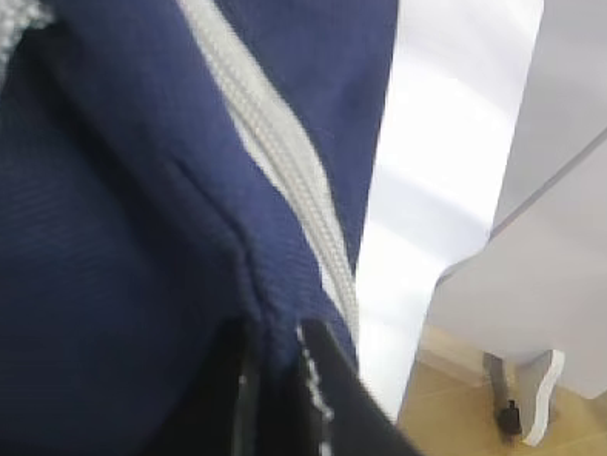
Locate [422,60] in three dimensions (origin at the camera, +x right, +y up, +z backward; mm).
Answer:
(88, 124, -560)

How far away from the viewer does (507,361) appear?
1574mm

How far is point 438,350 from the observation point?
150.9 cm

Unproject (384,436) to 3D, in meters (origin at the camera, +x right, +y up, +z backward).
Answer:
(0.009, -0.023, -0.086)

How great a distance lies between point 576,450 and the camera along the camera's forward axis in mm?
1525

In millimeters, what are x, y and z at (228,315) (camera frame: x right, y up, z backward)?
(-11, -13, -110)

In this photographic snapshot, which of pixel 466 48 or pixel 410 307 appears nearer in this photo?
pixel 410 307

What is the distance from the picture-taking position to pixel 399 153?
1.563ft

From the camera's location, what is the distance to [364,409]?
92 mm

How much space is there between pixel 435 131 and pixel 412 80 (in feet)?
0.160

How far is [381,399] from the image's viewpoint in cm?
36.2

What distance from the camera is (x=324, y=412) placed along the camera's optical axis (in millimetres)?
90

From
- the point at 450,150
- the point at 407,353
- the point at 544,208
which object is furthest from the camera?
the point at 544,208

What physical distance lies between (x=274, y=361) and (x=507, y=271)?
133.5cm

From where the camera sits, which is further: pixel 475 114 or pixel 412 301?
pixel 475 114

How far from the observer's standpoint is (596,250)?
130.7cm

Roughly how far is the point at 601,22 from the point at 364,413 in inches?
40.16

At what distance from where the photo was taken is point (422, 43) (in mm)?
577

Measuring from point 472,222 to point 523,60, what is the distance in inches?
9.04

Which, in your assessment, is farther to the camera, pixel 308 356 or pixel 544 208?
pixel 544 208

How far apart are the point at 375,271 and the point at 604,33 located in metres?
0.750

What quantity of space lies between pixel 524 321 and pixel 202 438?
4.785ft

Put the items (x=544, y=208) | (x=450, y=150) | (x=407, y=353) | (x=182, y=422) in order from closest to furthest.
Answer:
(x=182, y=422), (x=407, y=353), (x=450, y=150), (x=544, y=208)
